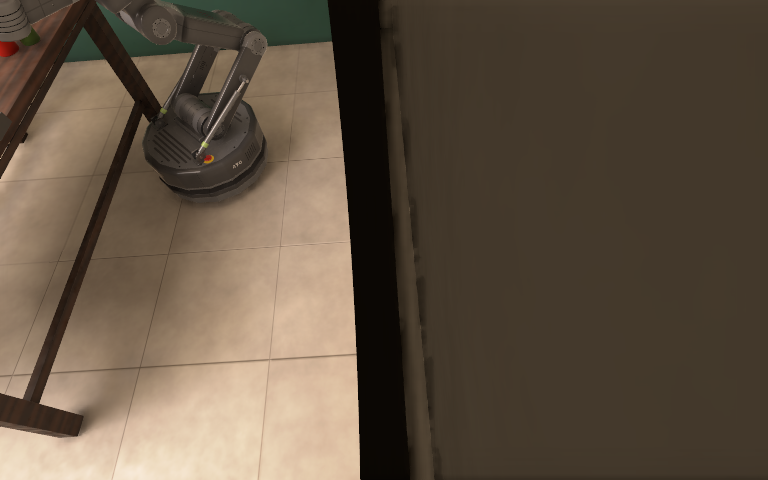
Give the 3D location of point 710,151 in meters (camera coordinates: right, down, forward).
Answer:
(0.079, -0.021, 0.105)

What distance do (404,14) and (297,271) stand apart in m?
1.06

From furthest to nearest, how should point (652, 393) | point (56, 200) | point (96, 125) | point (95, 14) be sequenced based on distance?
point (96, 125), point (56, 200), point (95, 14), point (652, 393)

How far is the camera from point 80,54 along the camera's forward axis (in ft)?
8.72

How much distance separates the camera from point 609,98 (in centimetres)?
15.0

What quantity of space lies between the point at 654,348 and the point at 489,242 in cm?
22.5

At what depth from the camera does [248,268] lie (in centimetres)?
185.2

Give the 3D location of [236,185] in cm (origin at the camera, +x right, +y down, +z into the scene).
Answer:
(-67.3, -24.9, 197.0)

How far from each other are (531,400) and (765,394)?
18.6 centimetres

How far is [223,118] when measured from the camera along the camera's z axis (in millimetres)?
1815

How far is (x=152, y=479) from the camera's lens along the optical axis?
56.98 inches

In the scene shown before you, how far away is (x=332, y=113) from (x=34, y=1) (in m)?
1.43

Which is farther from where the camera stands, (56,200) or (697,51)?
(56,200)

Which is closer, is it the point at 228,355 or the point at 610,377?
the point at 610,377

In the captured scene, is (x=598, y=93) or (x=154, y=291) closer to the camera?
(x=598, y=93)

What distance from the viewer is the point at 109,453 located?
149.7cm

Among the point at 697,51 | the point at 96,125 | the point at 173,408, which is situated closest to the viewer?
the point at 697,51

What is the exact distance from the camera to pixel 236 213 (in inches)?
79.14

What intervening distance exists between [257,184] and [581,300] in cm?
205.5

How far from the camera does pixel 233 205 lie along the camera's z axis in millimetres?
2036

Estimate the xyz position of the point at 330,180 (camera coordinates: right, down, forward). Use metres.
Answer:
(-0.258, -0.287, 2.082)

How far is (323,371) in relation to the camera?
5.262 feet

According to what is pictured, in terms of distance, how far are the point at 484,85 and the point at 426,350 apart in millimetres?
1147
